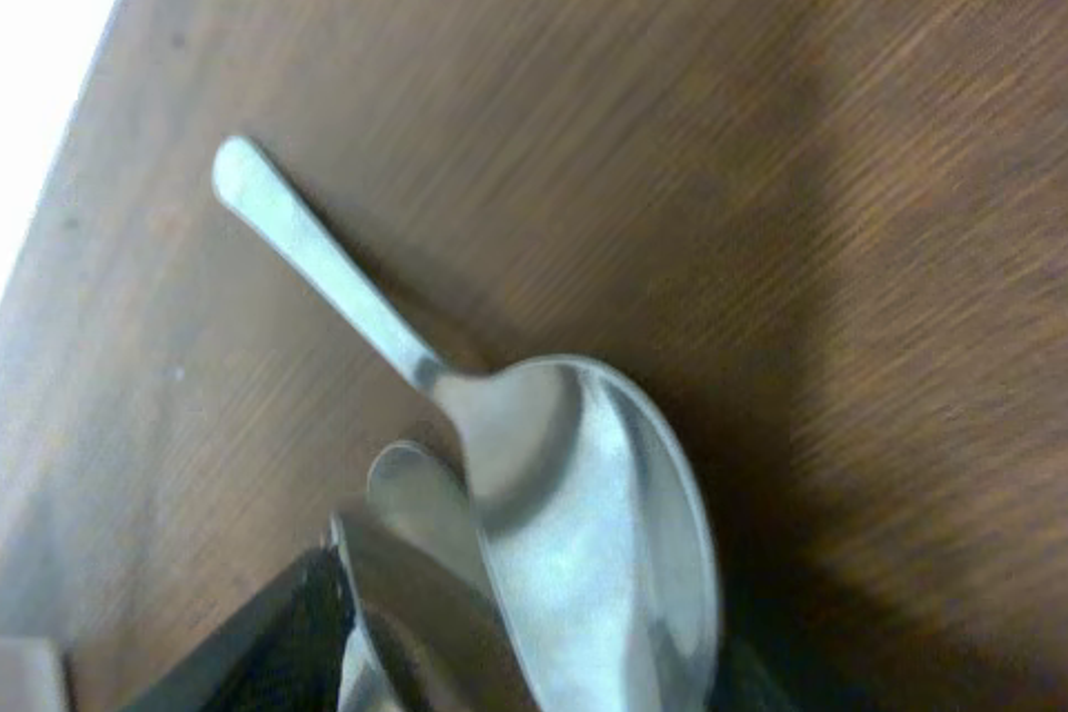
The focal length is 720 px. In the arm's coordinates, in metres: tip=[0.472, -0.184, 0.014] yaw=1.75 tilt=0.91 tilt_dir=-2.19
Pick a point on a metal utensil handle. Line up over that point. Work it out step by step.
Metal utensil handle: pixel (261, 199)
Going straight down, the gripper lands at: (558, 572)
Gap right in the picture ≈ -0.102 m
Gap up in the picture ≈ 0.082 m
Picture right, in the arm's axes = (cos(yaw), sin(yaw)) = (cos(1.75), sin(1.75)) = (-0.178, 0.984)
Picture up, in the arm's axes = (-sin(yaw), cos(yaw)) = (-0.984, -0.178)
Move = gap right × picture right + gap up × picture up = -0.102 × (-0.178, 0.984) + 0.082 × (-0.984, -0.178) = (-0.063, -0.115) m
Goal = tip + move = (0.472, -0.184) + (-0.063, -0.115) = (0.409, -0.299) m
Length of the move = √((-0.063)² + (-0.115)²) = 0.131 m
Lined up before moving (within 0.02 m)? 0.131 ≥ 0.02, so no
